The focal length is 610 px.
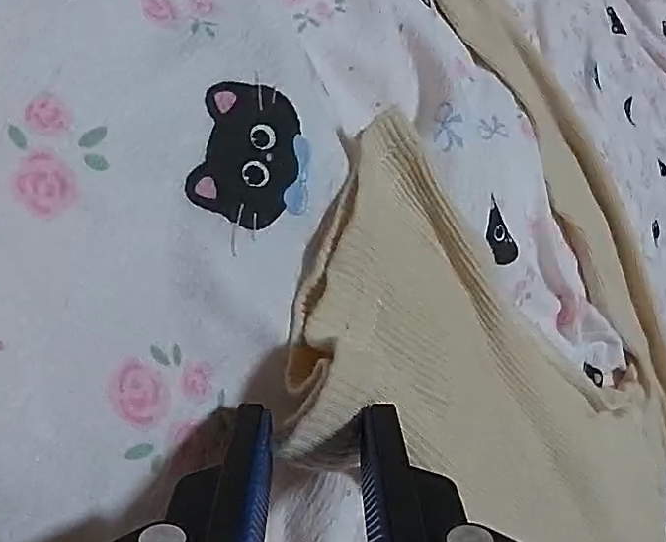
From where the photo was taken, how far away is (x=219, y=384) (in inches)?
4.76

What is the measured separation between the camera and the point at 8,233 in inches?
3.61

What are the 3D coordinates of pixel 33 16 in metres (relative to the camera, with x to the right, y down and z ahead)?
(-0.059, -0.050, 0.102)

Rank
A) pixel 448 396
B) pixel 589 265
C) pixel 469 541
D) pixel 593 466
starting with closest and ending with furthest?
1. pixel 469 541
2. pixel 448 396
3. pixel 593 466
4. pixel 589 265

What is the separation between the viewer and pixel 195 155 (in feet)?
0.409

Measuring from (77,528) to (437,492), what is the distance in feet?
0.203

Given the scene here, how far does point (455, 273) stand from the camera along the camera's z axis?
0.629 ft

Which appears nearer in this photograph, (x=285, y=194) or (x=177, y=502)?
(x=177, y=502)

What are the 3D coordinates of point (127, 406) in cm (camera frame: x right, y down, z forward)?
(-3.7, 2.5, 10.4)

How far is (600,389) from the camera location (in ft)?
1.042

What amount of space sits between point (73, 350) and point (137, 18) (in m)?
0.073

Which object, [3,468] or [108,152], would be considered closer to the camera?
[3,468]

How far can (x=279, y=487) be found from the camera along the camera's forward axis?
0.410ft

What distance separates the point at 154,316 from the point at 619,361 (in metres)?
0.334

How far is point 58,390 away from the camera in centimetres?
9.4

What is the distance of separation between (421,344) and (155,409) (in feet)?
0.269

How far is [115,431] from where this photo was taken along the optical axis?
0.101 meters

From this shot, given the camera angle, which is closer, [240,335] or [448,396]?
[240,335]

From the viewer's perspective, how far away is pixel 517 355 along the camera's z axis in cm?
22.4

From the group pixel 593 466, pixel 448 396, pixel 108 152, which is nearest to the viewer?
pixel 108 152

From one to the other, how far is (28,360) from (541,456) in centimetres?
20.2

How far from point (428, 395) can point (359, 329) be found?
0.106 feet

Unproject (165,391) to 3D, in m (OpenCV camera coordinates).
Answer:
(-0.032, 0.023, 0.111)
